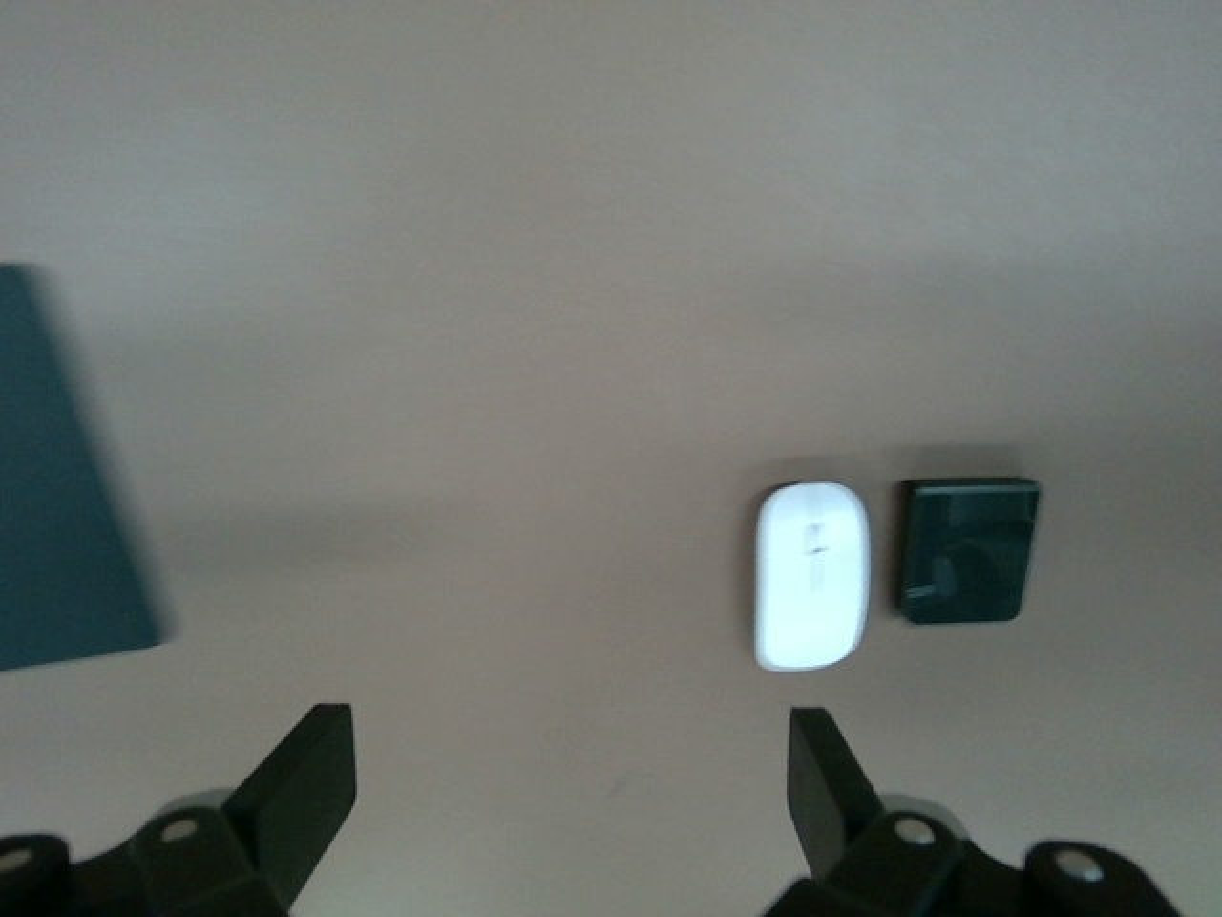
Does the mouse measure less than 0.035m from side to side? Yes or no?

No

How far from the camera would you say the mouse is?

0.390m

